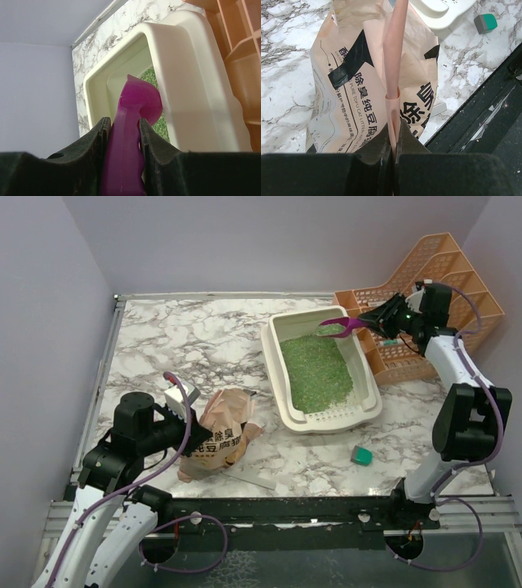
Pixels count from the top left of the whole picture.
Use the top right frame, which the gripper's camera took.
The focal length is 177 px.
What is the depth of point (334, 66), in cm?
15.9
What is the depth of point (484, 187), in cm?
3.0
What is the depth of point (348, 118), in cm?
16.5
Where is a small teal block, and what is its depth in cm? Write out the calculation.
Location: (485, 23)
Endpoints: (476, 26), (496, 19)
Span in the image = √((496 − 476)² + (26 − 19)²) = 21 px
Physical span ≈ 5.6 cm
Distance from the camera = focal length × physical span / span in the image = 177 × 5.6 / 21 = 47.2 cm
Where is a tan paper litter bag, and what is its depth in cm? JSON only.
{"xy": [354, 81], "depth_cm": 15.2}
